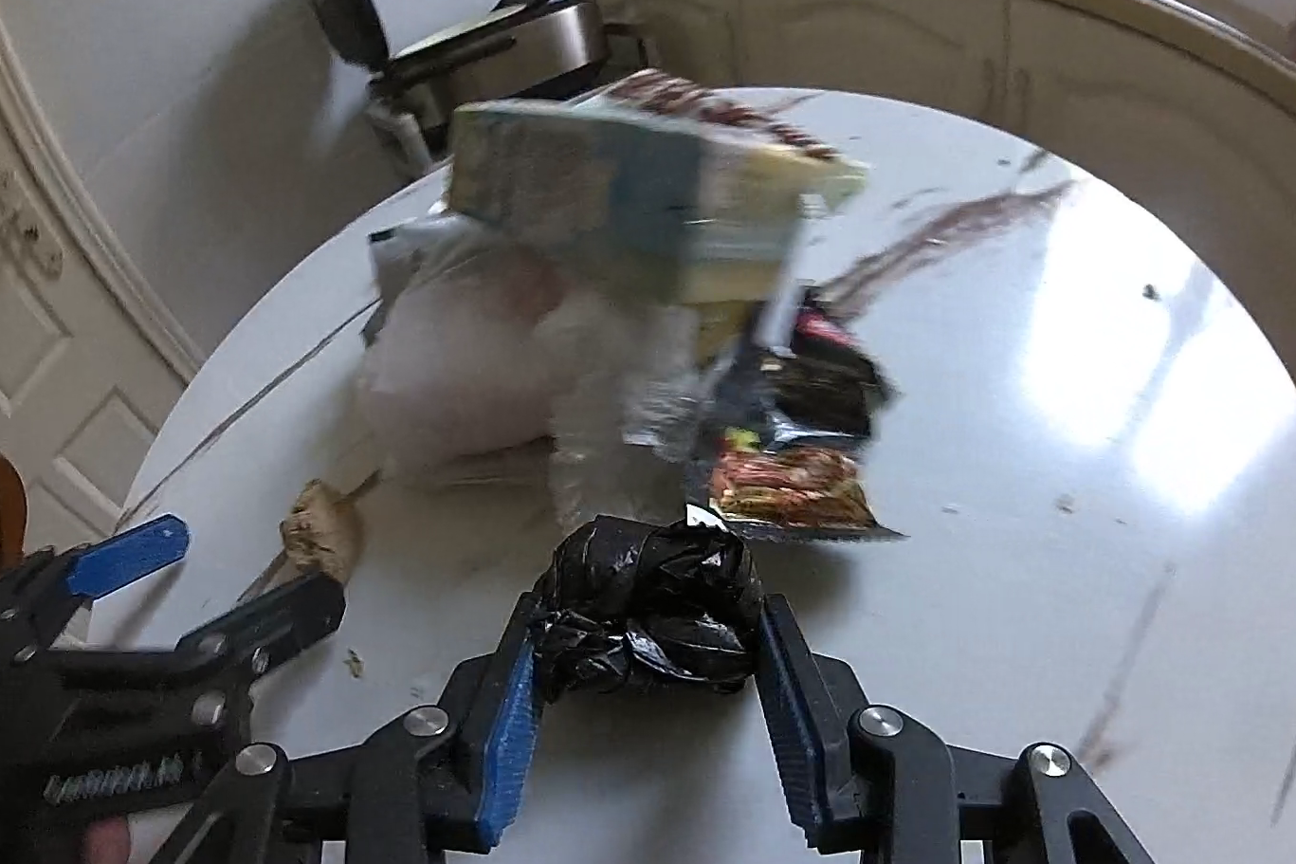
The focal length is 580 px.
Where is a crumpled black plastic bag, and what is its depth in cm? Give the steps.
Location: (648, 612)
Opposite edges: (541, 612), (760, 599)
Span in pixels = sqrt((760 - 541)**2 + (612 - 599)**2) = 219 px
Real span ~ 4.2 cm
Depth = focal length * real span / span in pixels = 580 * 4.2 / 219 = 11.1 cm
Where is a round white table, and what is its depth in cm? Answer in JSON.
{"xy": [1032, 565], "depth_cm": 11.7}
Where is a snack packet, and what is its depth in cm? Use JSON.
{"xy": [792, 488], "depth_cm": 11.6}
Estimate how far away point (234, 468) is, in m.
0.21
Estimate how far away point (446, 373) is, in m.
0.14
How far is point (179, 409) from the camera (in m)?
0.26
